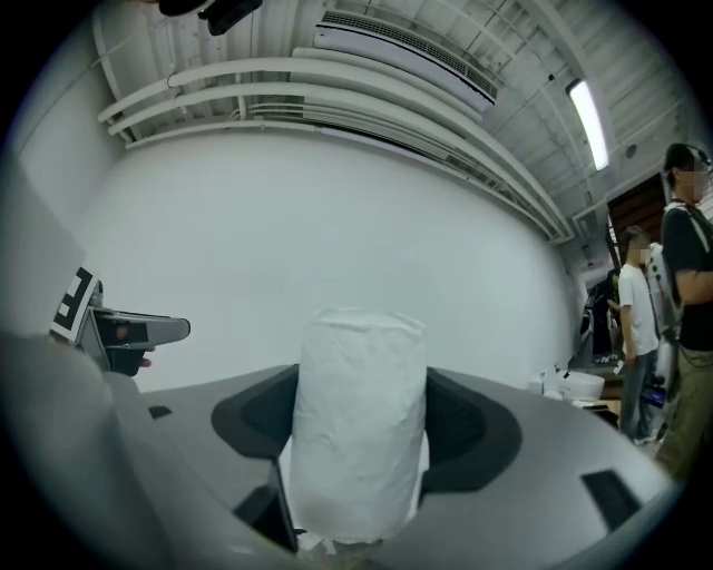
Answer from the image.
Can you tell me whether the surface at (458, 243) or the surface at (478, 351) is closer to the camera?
the surface at (478, 351)
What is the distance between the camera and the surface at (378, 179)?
101.9 centimetres
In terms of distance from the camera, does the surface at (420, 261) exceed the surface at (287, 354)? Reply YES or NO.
YES
